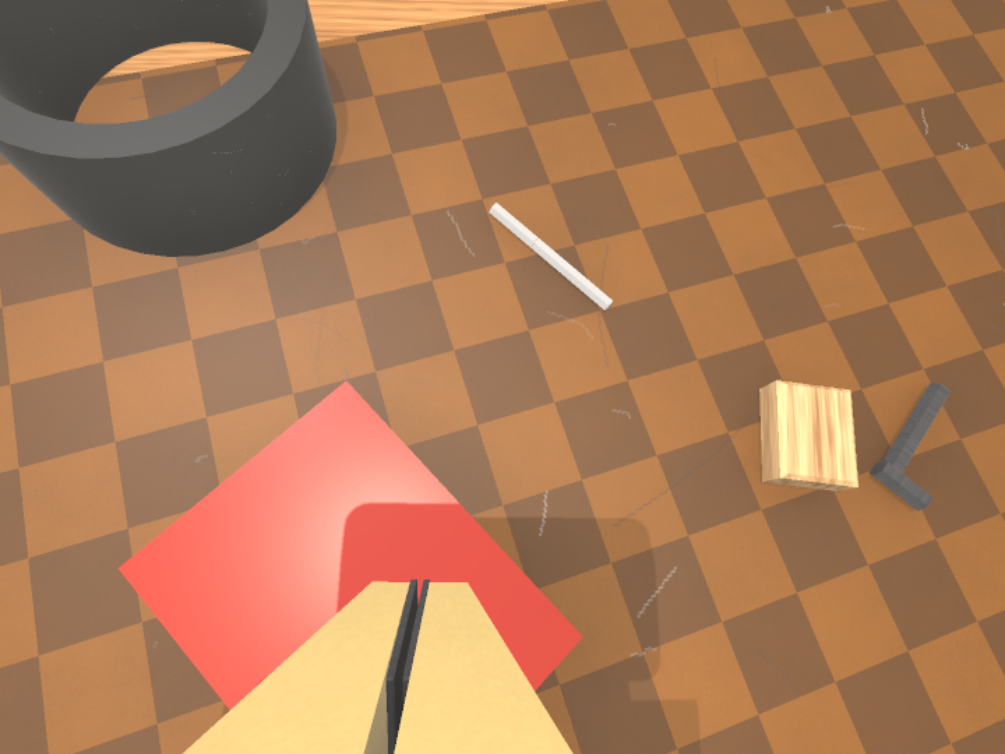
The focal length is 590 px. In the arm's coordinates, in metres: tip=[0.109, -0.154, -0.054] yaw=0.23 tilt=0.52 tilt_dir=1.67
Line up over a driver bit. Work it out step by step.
Driver bit: at (550, 256)
Spot straight below the gripper: (429, 607)
Gap right in the image ≈ 0.035 m
Gap up in the image ≈ 0.106 m
Image right, in the arm's axes = (cos(yaw), sin(yaw)) = (cos(0.23), sin(0.23)) = (0.974, 0.228)
Image up, in the arm's axes = (-sin(yaw), cos(yaw)) = (-0.228, 0.974)
Move = gap right × image right + gap up × image up = 0.035 × (0.974, 0.228) + 0.106 × (-0.228, 0.974) = (0.010, 0.111) m
New position = tip + move = (0.109, -0.154) + (0.010, 0.111) = (0.119, -0.043) m
Length of the move = √(0.010² + 0.111²) = 0.111 m
Lined up before moving (within 0.02 m)? 0.111 ≥ 0.02, so no
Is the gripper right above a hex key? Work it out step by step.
Hex key: at (909, 446)
Spot straight below the gripper: (429, 607)
Gap right in the image ≈ 0.147 m
Gap up in the image ≈ 0.045 m
Image right, in the arm's axes = (cos(yaw), sin(yaw)) = (cos(0.23), sin(0.23)) = (0.974, 0.228)
Image up, in the arm's axes = (-sin(yaw), cos(yaw)) = (-0.228, 0.974)
Move = gap right × image right + gap up × image up = 0.147 × (0.974, 0.228) + 0.045 × (-0.228, 0.974) = (0.133, 0.077) m
New position = tip + move = (0.109, -0.154) + (0.133, 0.077) = (0.242, -0.077) m
Length of the move = √(0.133² + 0.077²) = 0.154 m
Lined up (within 0.02 m)? 0.154 ≥ 0.02, so no
